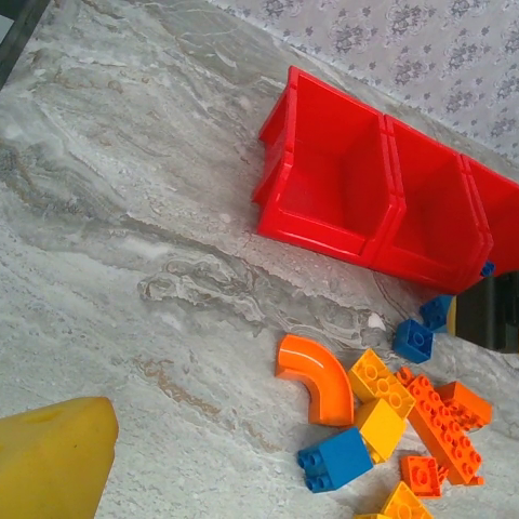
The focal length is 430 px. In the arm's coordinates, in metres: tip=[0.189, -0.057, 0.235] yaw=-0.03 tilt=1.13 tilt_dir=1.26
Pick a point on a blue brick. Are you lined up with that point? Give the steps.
Blue brick: pixel (434, 313)
Where the gripper would land, going straight down: (135, 502)
Gap right in the picture ≈ 0.257 m
Gap up in the picture ≈ 0.190 m
Picture right, in the arm's axes = (cos(yaw), sin(yaw)) = (cos(-0.03), sin(-0.03)) = (1.000, -0.030)
Picture up, in the arm's axes = (-sin(yaw), cos(yaw)) = (0.030, 1.000)
Move = gap right × picture right + gap up × picture up = 0.257 × (1.000, -0.030) + 0.190 × (0.030, 1.000) = (0.263, 0.182) m
Target = tip + move = (0.189, -0.057) + (0.263, 0.182) = (0.452, 0.125) m
Distance to move = √(0.263² + 0.182²) = 0.320 m
Lined up (within 0.02 m)? 0.320 ≥ 0.02, so no
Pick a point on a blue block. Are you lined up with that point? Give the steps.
Blue block: pixel (340, 458)
Where the gripper would land, going straight down: (135, 502)
Gap right in the picture ≈ 0.128 m
Gap up in the picture ≈ 0.032 m
Picture right, in the arm's axes = (cos(yaw), sin(yaw)) = (cos(-0.03), sin(-0.03)) = (1.000, -0.030)
Picture up, in the arm's axes = (-sin(yaw), cos(yaw)) = (0.030, 1.000)
Move = gap right × picture right + gap up × picture up = 0.128 × (1.000, -0.030) + 0.032 × (0.030, 1.000) = (0.129, 0.028) m
Target = tip + move = (0.189, -0.057) + (0.129, 0.028) = (0.318, -0.029) m
Distance to move = √(0.129² + 0.028²) = 0.132 m
Lined up (within 0.02 m)? 0.132 ≥ 0.02, so no
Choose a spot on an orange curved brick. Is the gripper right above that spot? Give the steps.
Orange curved brick: pixel (304, 361)
Where the gripper would land, going straight down: (135, 502)
Gap right in the picture ≈ 0.105 m
Gap up in the picture ≈ 0.106 m
Picture right, in the arm's axes = (cos(yaw), sin(yaw)) = (cos(-0.03), sin(-0.03)) = (1.000, -0.030)
Picture up, in the arm's axes = (-sin(yaw), cos(yaw)) = (0.030, 1.000)
Move = gap right × picture right + gap up × picture up = 0.105 × (1.000, -0.030) + 0.106 × (0.030, 1.000) = (0.108, 0.103) m
Target = tip + move = (0.189, -0.057) + (0.108, 0.103) = (0.297, 0.046) m
Distance to move = √(0.108² + 0.103²) = 0.149 m
Lined up (within 0.02 m)? 0.149 ≥ 0.02, so no
